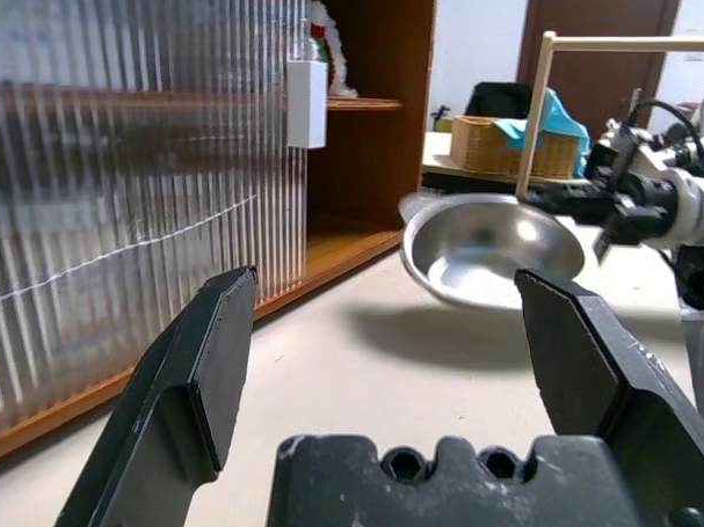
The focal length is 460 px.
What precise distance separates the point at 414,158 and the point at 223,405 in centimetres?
48.0

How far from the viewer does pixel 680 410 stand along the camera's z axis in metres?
0.064

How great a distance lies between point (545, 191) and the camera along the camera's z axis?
0.368m

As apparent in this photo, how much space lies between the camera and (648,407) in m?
0.067

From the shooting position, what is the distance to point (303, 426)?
0.792 feet

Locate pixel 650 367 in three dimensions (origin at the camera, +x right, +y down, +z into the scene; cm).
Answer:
(4.7, 1.7, 7.0)

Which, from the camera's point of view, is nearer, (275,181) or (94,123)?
(94,123)

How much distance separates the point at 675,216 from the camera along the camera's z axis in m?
0.359

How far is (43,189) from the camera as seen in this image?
208 mm

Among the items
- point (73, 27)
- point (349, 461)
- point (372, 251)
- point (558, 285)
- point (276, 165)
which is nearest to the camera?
point (349, 461)

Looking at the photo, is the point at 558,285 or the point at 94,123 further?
the point at 94,123

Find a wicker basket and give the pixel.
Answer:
[496, 143]

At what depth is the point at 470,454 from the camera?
0.202 ft

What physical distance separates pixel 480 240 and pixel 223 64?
0.239 meters

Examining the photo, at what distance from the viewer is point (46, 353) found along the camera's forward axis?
8.85 inches

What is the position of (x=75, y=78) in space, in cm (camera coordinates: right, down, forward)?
(-12.9, -8.7, 21.0)

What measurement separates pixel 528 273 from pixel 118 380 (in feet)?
0.793

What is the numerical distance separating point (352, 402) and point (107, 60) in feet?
0.728
